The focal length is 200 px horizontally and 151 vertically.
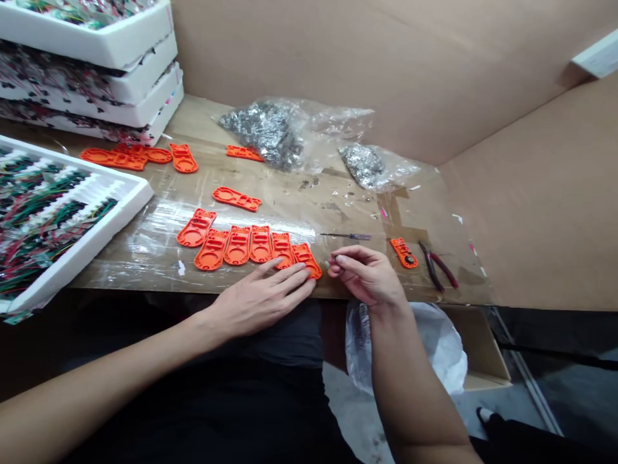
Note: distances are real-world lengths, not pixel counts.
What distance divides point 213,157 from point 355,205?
34.7 centimetres

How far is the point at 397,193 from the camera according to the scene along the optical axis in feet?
1.96

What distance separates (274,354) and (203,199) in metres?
0.39

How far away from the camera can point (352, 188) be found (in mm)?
534

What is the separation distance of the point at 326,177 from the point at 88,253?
48.2 centimetres

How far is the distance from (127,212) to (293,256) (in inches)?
10.72

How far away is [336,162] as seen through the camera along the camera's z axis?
0.56m

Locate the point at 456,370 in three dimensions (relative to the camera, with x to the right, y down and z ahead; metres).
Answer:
(0.377, 0.475, 0.558)

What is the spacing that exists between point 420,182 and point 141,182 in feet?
2.38

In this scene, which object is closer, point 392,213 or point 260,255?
point 260,255

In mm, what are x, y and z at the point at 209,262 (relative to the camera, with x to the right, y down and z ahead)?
(-156, 63, 304)

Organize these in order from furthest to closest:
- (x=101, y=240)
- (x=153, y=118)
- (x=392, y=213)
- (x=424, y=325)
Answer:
1. (x=424, y=325)
2. (x=392, y=213)
3. (x=153, y=118)
4. (x=101, y=240)

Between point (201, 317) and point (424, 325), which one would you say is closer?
point (201, 317)

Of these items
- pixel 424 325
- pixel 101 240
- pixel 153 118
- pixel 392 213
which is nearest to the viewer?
pixel 101 240

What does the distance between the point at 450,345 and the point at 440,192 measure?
576 mm

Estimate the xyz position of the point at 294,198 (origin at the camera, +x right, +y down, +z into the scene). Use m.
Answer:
(-0.032, -0.098, 0.444)

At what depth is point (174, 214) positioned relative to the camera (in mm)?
323

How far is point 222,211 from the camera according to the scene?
0.36m

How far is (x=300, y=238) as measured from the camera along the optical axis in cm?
39.9

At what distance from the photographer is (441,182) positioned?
721 mm

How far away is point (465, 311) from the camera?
760 millimetres

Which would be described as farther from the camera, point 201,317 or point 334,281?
point 334,281

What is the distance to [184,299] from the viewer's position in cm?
60.1
